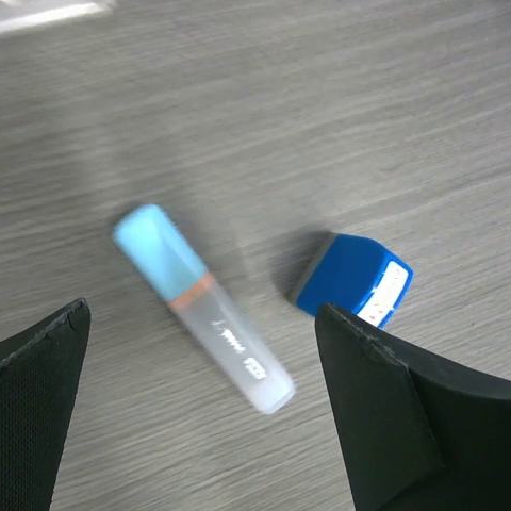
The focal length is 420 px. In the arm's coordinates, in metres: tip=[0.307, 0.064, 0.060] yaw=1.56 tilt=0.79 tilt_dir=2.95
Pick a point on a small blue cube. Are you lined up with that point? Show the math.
Small blue cube: pixel (353, 274)
Going straight down, the gripper lands at: (193, 292)
Gap right in the image ≈ 0.066 m
Gap up in the image ≈ 0.009 m
Image right, in the arm's axes = (cos(yaw), sin(yaw)) = (cos(1.56), sin(1.56)) = (0.011, 1.000)
Image up, in the arm's axes = (-sin(yaw), cos(yaw)) = (-1.000, 0.011)
Move = gap right × image right + gap up × image up = 0.066 × (0.011, 1.000) + 0.009 × (-1.000, 0.011) = (-0.008, 0.066) m
Target = tip + move = (0.307, 0.064) + (-0.008, 0.066) = (0.299, 0.130) m
Length of the move = √((-0.008)² + 0.066²) = 0.066 m
Lined up (within 0.02 m)? 0.066 ≥ 0.02, so no
